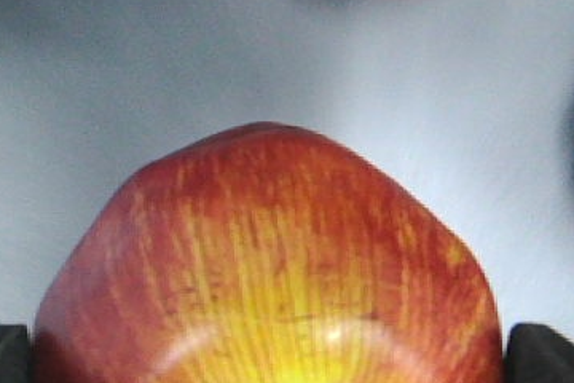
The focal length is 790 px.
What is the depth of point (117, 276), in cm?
10.7
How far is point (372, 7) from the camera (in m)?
0.271
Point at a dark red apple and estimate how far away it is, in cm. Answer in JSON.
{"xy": [267, 345], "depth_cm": 9.7}
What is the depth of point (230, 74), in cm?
28.1
